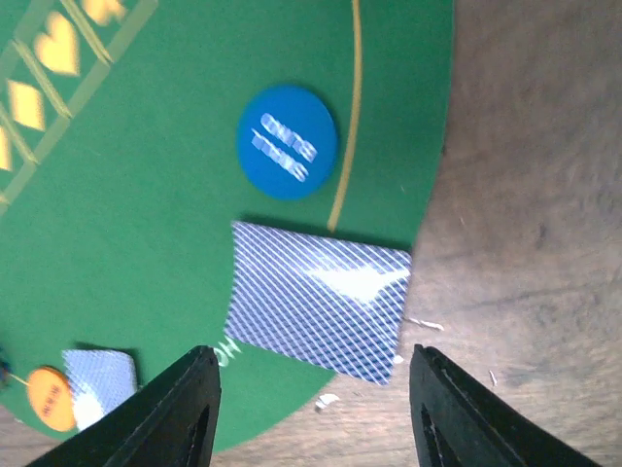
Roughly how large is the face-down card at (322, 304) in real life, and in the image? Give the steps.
Actual size ≈ 8.5 cm
Edges: (233, 288), (402, 319)
Size in pixels = √((402 - 233)² + (319 - 288)²) = 172 px
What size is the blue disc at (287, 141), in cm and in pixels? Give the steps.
Actual size ≈ 4.9 cm
Edges: (287, 86), (287, 198)
Size in pixels = 198 - 86 = 112 px
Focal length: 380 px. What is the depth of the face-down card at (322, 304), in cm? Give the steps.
Distance = focal length × actual size / size in pixels = 380 × 8.5 / 172 = 18.8 cm
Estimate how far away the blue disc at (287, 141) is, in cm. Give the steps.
Distance = focal length × actual size / size in pixels = 380 × 4.9 / 112 = 16.6 cm
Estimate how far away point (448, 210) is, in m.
0.153
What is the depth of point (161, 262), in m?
0.213
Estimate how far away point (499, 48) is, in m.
0.136
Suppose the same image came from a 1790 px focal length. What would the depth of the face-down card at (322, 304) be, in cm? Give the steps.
Distance = focal length × actual size / size in pixels = 1790 × 8.5 / 172 = 88.5 cm
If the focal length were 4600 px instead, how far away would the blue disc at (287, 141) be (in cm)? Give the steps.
Distance = focal length × actual size / size in pixels = 4600 × 4.9 / 112 = 201.2 cm
